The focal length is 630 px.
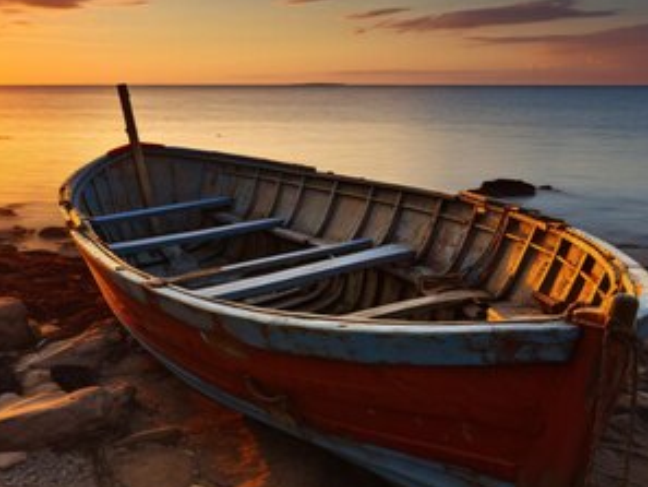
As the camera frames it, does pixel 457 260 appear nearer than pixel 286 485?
No

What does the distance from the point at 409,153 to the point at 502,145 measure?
33.2 ft

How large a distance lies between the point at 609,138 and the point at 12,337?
208 feet

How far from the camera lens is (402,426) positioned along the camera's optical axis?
489 centimetres

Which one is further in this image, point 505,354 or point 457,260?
point 457,260

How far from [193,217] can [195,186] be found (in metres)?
1.05

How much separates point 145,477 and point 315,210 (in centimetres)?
565

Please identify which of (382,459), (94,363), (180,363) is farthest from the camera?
(94,363)

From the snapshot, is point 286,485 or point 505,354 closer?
point 505,354

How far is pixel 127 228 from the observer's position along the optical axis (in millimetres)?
11004

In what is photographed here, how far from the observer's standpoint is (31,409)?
19.4 ft

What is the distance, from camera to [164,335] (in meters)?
6.29

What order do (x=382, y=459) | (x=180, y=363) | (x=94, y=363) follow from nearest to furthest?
(x=382, y=459) < (x=180, y=363) < (x=94, y=363)

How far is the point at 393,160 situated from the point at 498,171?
8217mm

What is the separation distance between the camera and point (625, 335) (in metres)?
4.03

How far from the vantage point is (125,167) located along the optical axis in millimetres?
12207

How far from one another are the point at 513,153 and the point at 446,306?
4455 cm

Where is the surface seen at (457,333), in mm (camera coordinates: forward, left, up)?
(4241, -791, -558)

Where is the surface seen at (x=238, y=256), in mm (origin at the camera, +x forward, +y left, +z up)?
(10676, 1464, -223)

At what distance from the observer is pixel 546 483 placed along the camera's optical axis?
457 centimetres

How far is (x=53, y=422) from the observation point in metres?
5.87

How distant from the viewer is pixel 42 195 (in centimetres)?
2405

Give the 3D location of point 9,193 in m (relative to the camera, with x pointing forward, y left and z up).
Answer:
(24.36, 13.04, 2.10)
